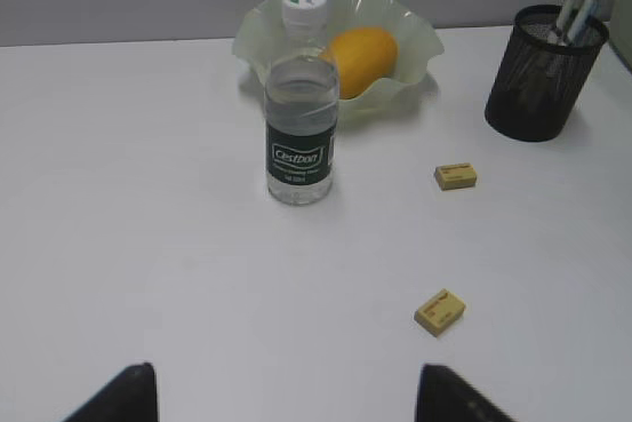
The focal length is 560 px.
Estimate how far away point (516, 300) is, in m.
0.42
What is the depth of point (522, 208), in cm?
48.7
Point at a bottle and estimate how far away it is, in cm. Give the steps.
Position in the image: (301, 88)
Opposite edges: (265, 102), (337, 102)
Span in the image = 337 - 265 = 72 px
True span: about 5.4 cm
Depth = focal length * true span / span in the image = 560 * 5.4 / 72 = 42.0 cm
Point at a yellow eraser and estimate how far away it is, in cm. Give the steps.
Position in the image: (444, 309)
Opposite edges: (428, 301), (450, 322)
Span in the image = sqrt((450 - 428)^2 + (322 - 301)^2) = 30 px
True span: about 2.1 cm
Depth = focal length * true span / span in the image = 560 * 2.1 / 30 = 39.2 cm
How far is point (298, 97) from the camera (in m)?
0.41
